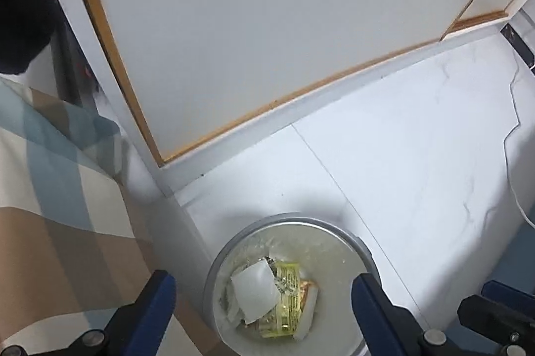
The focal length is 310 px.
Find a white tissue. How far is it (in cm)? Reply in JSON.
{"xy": [255, 293], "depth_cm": 46.5}
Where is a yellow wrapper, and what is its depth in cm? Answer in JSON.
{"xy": [287, 307], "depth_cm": 47.1}
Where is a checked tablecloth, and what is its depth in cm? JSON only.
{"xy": [15, 241], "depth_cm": 11.5}
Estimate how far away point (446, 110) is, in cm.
69.3
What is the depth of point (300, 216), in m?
0.355
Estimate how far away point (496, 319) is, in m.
0.109
